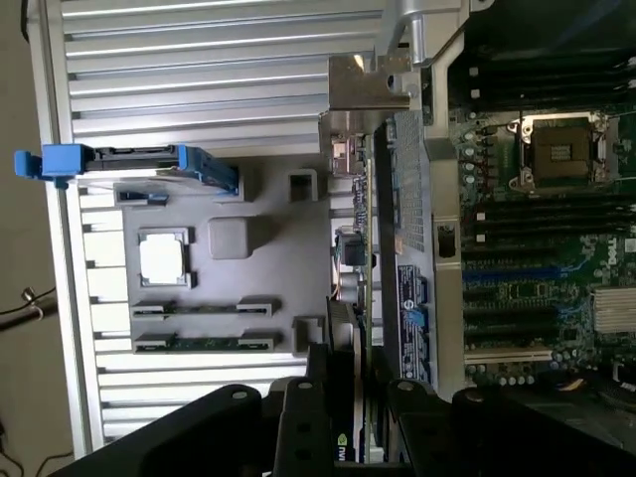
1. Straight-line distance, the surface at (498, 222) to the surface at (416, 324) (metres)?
0.165
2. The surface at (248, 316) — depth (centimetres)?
39.1
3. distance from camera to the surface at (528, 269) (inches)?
15.2
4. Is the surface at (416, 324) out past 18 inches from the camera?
No.
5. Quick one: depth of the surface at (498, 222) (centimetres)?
38.2
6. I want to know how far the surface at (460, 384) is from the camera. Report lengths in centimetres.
24.6
